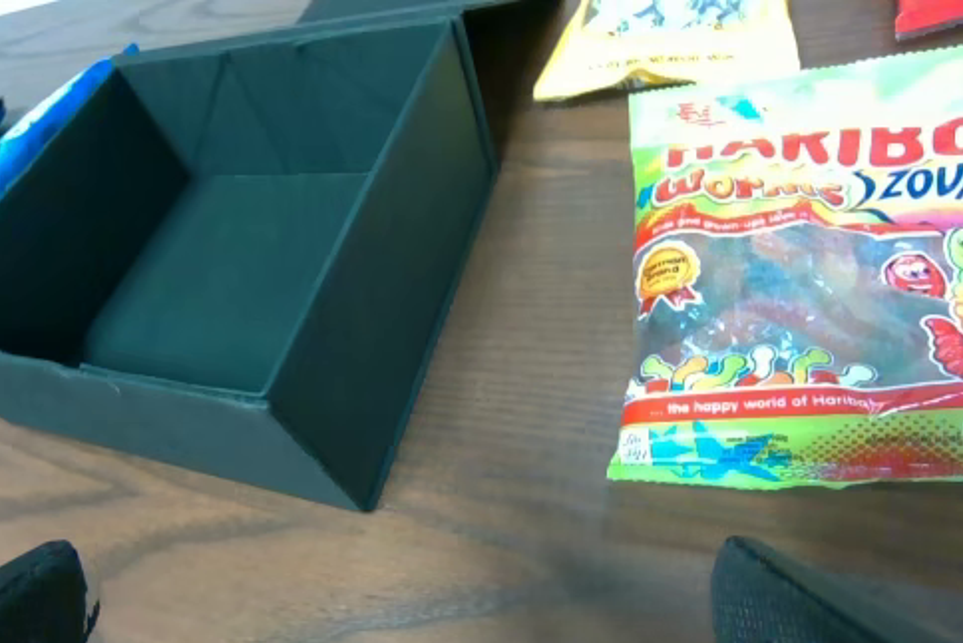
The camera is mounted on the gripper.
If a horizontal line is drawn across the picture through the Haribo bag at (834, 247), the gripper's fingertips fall below it.
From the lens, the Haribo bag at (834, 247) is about 0.21 meters away.
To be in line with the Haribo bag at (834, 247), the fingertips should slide 0.15 meters to the right.
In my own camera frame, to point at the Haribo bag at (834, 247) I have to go up.
